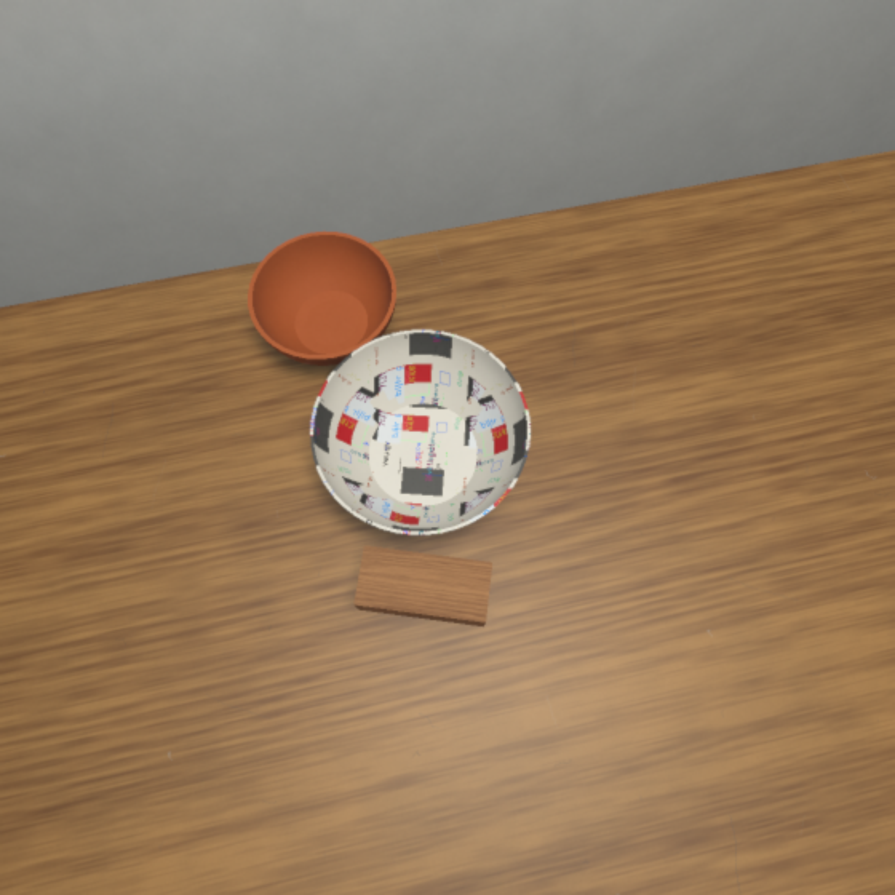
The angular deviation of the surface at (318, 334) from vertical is 90°.
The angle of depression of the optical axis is 70°.
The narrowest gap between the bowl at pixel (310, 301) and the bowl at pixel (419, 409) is 0.6 centimetres.
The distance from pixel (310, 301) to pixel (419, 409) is 11.8 centimetres.
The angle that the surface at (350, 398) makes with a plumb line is 31°.
